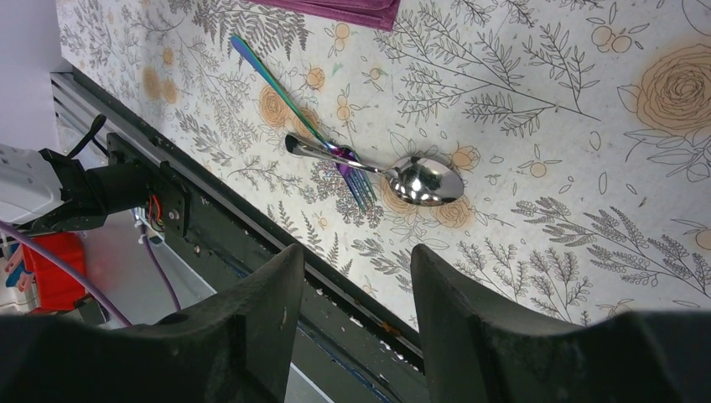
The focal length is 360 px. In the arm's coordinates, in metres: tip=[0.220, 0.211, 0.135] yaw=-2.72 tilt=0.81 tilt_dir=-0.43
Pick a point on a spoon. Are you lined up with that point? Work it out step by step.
Spoon: at (425, 184)
Where the gripper would land, going straight down: (467, 184)
Offset right in the image ≈ -0.027 m
Offset up in the image ≈ -0.002 m
Image right, in the arm's axes = (cos(yaw), sin(yaw)) = (cos(-2.72), sin(-2.72)) = (-0.912, -0.409)
Image up, in the arm's axes = (-sin(yaw), cos(yaw)) = (0.409, -0.912)
Move = offset right × image right + offset up × image up = -0.027 × (-0.912, -0.409) + (-0.002) × (0.409, -0.912) = (0.024, 0.013) m
Target = tip + move = (0.220, 0.211) + (0.024, 0.013) = (0.244, 0.224) m
Length of the move = √(0.024² + 0.013²) = 0.027 m
Lined up (within 0.02 m)? 0.027 ≥ 0.02, so no
